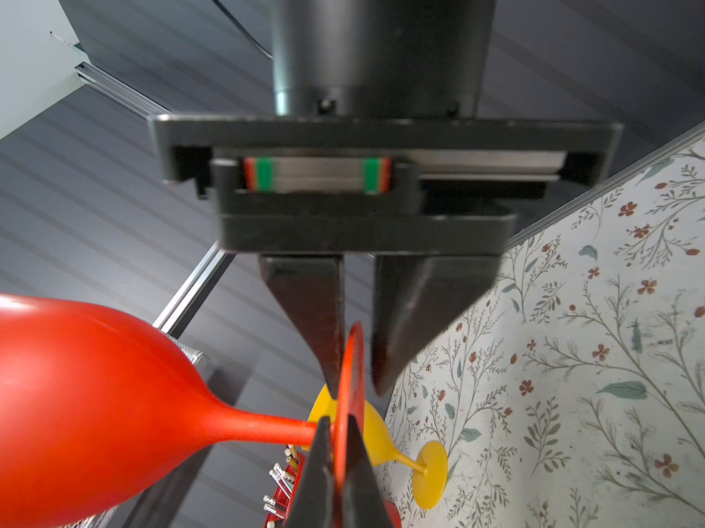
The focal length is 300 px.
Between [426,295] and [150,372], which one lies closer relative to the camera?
[426,295]

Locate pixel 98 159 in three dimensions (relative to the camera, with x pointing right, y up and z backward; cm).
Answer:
(-55.3, 21.4, -61.3)

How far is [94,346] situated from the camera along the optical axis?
100 mm

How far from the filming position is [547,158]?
0.07m

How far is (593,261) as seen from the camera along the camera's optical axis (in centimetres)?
32.5

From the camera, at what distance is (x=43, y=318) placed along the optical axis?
0.10 meters

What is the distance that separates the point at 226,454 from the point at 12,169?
66.6 centimetres

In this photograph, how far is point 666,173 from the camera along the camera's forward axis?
0.980 ft

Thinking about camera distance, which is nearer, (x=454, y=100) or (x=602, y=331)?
(x=454, y=100)

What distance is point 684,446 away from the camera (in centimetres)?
19.6

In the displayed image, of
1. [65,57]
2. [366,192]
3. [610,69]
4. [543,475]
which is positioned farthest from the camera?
[65,57]

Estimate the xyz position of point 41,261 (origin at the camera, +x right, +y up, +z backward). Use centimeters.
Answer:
(-57.5, 0.5, -51.5)

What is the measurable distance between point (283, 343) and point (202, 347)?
154 millimetres

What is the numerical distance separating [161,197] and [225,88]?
0.864 feet

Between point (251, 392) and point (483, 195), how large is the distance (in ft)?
1.93

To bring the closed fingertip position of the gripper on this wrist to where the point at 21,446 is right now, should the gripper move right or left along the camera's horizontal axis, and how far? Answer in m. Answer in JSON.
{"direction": "left", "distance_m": 0.091}

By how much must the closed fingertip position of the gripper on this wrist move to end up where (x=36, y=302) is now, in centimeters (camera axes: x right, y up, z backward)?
(-11.7, 3.7, -1.4)

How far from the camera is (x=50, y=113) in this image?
2.009 feet

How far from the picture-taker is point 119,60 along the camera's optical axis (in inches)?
23.91

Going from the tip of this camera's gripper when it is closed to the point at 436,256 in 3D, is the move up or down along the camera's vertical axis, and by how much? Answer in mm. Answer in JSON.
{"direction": "up", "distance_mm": 53}

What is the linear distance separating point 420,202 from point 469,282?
2.4 centimetres

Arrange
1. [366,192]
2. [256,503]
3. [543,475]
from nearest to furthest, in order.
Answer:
1. [366,192]
2. [543,475]
3. [256,503]

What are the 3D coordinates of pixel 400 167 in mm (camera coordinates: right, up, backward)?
(10, 19, -64)

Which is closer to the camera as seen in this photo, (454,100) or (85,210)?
(454,100)

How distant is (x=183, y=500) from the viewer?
47.2 centimetres

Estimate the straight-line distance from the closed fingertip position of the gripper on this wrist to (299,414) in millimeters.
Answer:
539

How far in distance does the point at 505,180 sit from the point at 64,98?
95.1 cm
